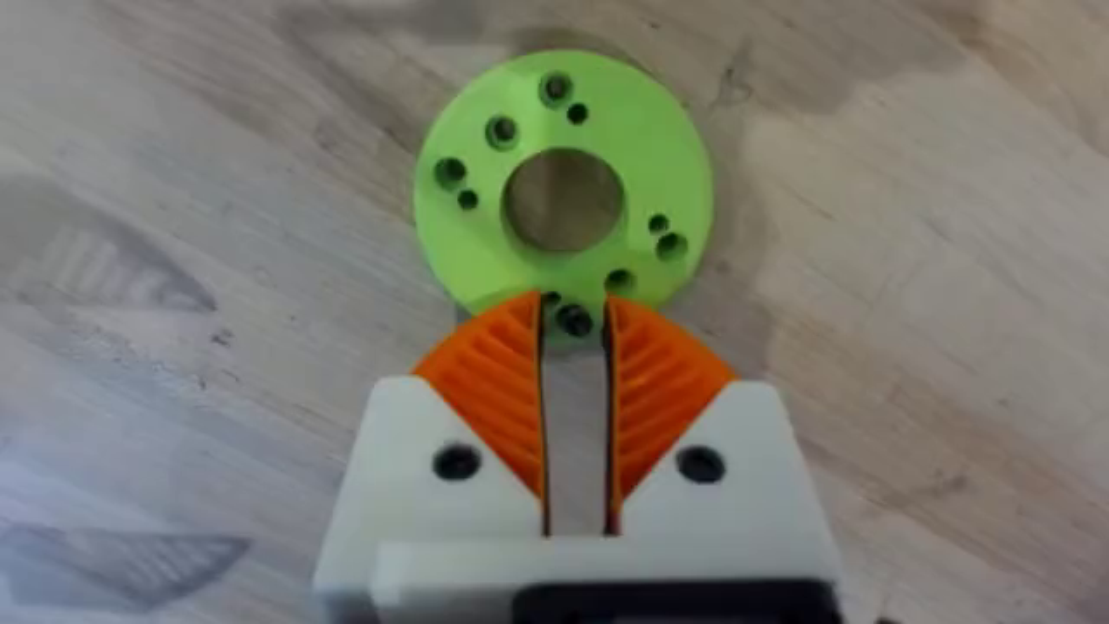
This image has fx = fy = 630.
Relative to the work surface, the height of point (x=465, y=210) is 4.5 centimetres.
